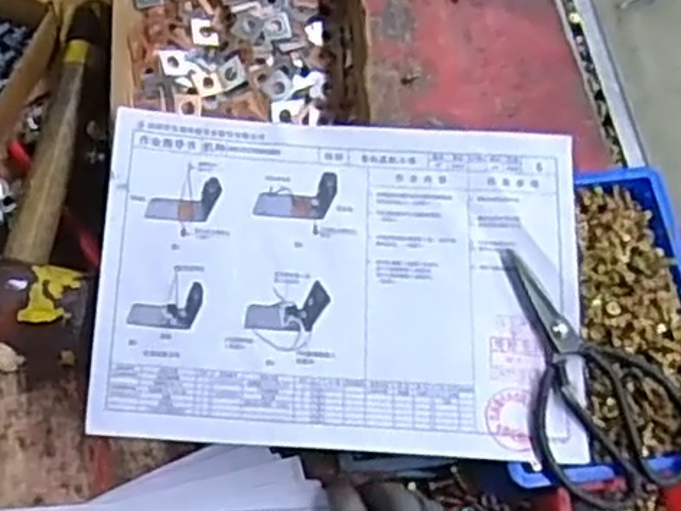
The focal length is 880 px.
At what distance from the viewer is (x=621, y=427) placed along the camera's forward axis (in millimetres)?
548

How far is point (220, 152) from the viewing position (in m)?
0.565

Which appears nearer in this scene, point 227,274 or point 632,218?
point 227,274

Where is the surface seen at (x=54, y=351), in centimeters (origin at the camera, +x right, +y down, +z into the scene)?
(-18.0, 6.0, 53.2)

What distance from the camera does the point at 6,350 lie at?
52.8 centimetres

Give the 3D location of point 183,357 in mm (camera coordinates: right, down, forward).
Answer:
(-95, 62, 524)

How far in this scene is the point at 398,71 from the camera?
0.686 metres

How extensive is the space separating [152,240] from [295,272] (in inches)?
3.61

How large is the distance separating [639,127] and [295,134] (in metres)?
0.301

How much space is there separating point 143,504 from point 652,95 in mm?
502

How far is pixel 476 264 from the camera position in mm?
568

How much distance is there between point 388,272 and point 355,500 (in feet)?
0.466

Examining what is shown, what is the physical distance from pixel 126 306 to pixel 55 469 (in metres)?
0.124

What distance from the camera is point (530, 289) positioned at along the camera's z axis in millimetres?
565

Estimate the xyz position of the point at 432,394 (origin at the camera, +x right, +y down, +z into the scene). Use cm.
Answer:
(5.3, 8.3, 53.7)

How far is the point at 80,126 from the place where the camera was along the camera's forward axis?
59.9 centimetres

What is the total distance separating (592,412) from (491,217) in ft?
0.434

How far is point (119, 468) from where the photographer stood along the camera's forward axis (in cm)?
55.9

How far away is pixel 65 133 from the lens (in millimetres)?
589
